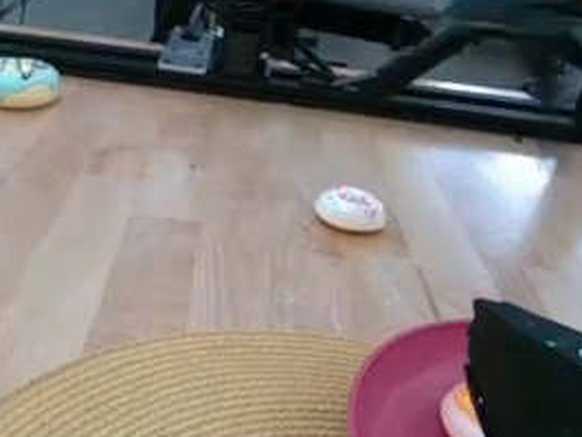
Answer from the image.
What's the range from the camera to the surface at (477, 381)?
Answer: 10.9 cm
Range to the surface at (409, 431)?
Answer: 33.3 cm
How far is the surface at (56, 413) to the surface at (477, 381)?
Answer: 23.9 cm
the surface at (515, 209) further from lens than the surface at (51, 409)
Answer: yes
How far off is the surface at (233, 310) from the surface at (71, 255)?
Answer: 10.5 cm
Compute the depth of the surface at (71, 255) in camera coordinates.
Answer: 41.8 cm
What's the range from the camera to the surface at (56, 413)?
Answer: 30.0 cm
